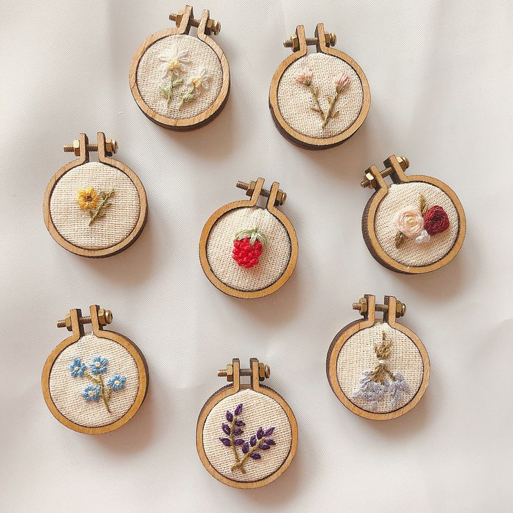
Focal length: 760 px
What's the camera depth reading for the metal screw located at (380, 307)? (Unit: centimetres) 22.5
What's the 3D distance the brass tension screw located at (87, 319) to the metal screw located at (380, 307)? (Unit: centimetres) 8.7
How far is pixel (343, 362) from me, looking through this camera? (Unit: centimetres) 22.4
Need depth of the wooden embroidery hoop located at (100, 332) from the camera. (Unit: centimetres) 22.1
Estimate the distance from the camera to the lavender sprig stitch located at (381, 379). (Unit: centimetres) 22.3
